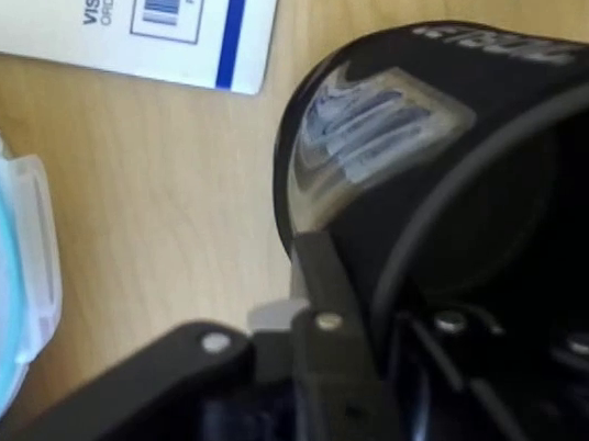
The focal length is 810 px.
closer one (the point at [330, 198], the point at [414, 392]) = The point at [414, 392].
camera-to-point at [271, 101] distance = 30.9cm.
viewer distance to the point at [181, 128] = 30.8cm.
range the point at [181, 128] to the point at [148, 76] = 2.4cm.
the point at [218, 260] observed depth = 32.1cm.
